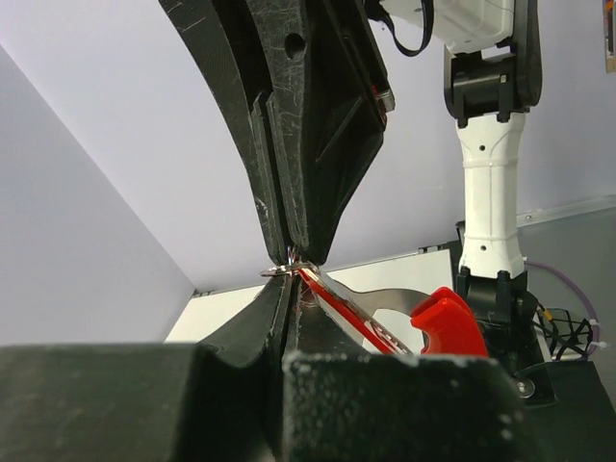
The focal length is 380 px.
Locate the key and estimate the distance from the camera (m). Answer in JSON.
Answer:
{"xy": [445, 322], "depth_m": 0.155}

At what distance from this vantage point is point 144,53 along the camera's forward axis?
711mm

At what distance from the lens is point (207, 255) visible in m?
1.01

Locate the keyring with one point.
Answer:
[348, 314]

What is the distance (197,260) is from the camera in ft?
3.40

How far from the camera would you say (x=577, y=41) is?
554 mm

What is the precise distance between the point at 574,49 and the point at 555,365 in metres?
0.46

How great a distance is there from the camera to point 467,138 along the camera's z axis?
44.4 cm

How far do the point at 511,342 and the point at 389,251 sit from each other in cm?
38.4

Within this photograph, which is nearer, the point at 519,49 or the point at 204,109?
the point at 519,49

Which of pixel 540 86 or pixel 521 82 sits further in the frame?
pixel 540 86

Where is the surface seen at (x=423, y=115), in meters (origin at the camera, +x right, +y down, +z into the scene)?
(0.210, -0.213, 0.672)

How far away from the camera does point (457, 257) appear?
736mm

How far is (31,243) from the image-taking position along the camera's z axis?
2.394 feet

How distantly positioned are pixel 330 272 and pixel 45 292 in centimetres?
58.5

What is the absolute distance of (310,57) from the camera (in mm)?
136

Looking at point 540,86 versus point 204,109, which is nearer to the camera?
point 540,86

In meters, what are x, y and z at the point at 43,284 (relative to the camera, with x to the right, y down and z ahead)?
(-0.514, 0.096, 0.733)

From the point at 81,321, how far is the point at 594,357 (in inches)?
35.22
